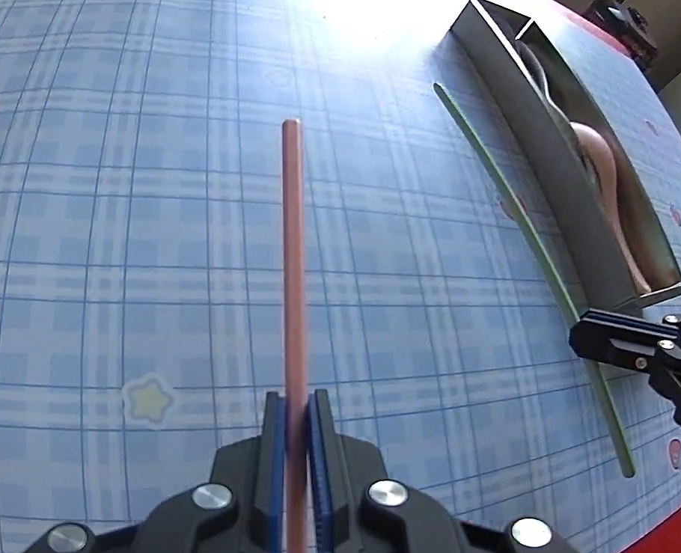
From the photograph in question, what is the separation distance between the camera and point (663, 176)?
44.3 cm

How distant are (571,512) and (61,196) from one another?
1.004ft

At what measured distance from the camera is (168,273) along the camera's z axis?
181 mm

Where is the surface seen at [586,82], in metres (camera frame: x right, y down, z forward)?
(0.291, -0.225, 0.449)

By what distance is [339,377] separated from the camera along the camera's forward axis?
192mm

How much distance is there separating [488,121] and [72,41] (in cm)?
28.4

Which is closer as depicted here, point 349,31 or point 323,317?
point 323,317

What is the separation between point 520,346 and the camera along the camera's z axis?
23.9cm

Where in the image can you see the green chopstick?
[518, 218]

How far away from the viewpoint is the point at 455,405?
0.208m

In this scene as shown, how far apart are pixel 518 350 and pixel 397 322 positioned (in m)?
0.077

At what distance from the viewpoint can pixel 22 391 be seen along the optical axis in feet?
0.453

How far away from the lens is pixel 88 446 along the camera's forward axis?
14.1cm

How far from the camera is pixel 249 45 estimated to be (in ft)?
0.840

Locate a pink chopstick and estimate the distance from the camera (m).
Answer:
(293, 263), 0.137 m

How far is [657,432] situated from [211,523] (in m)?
0.333

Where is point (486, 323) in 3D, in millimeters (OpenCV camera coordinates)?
(77, 24, 235)

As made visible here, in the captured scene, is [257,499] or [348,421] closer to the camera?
[257,499]

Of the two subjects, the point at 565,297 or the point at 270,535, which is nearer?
the point at 270,535
